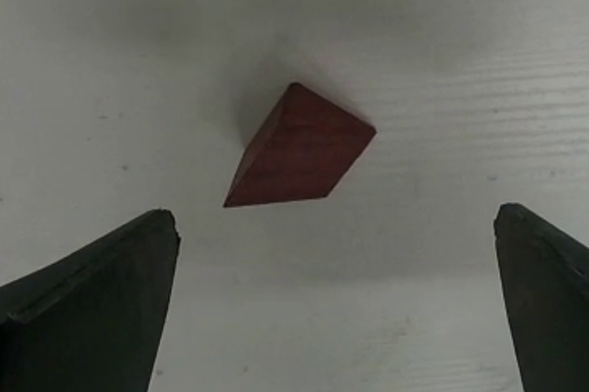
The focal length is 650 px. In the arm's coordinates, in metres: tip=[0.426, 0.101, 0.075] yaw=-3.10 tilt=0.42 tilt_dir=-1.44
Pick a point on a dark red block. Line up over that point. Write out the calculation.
Dark red block: at (299, 149)
Where the gripper would land: (345, 143)
Gap right in the picture ≈ -0.012 m
Gap up in the picture ≈ 0.001 m
Picture right, in the arm's axes = (cos(yaw), sin(yaw)) = (cos(-3.10), sin(-3.10)) = (-0.999, -0.042)
Picture up, in the arm's axes = (-sin(yaw), cos(yaw)) = (0.042, -0.999)
Move = gap right × picture right + gap up × picture up = -0.012 × (-0.999, -0.042) + 0.001 × (0.042, -0.999) = (0.012, 0.000) m
Target = tip + move = (0.426, 0.101) + (0.012, 0.000) = (0.438, 0.101) m
Length of the move = √(0.012² + 0.000²) = 0.012 m
Lined up before moving (within 0.02 m)? 0.012 < 0.02, so yes
